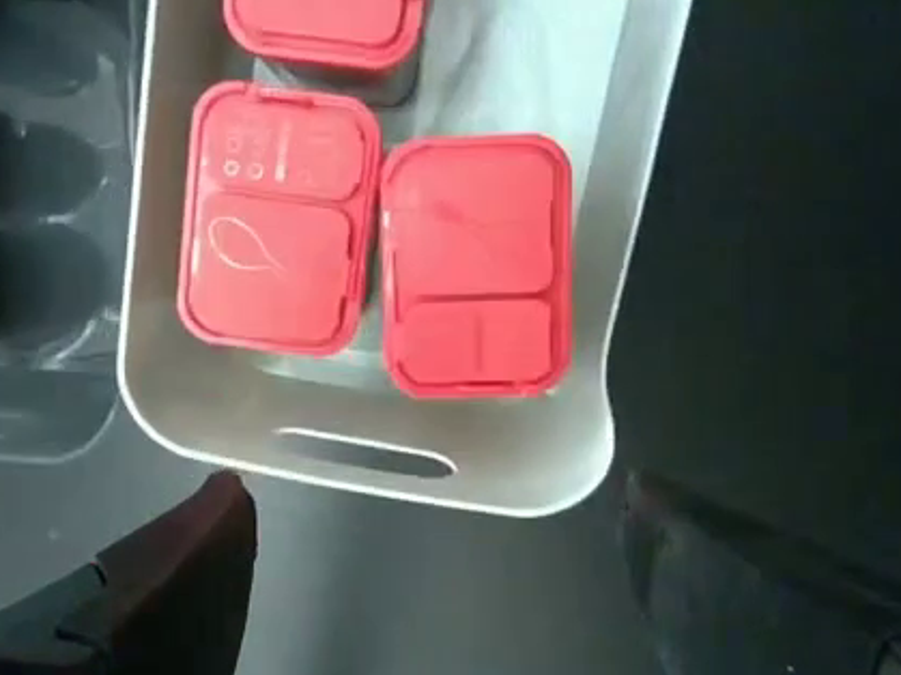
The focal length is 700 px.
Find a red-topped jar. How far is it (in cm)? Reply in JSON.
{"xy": [334, 39], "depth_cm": 16.2}
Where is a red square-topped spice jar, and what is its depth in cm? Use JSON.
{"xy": [478, 188], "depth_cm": 17.5}
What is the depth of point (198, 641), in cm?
7.8
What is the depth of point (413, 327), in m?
0.18
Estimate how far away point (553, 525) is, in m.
0.28
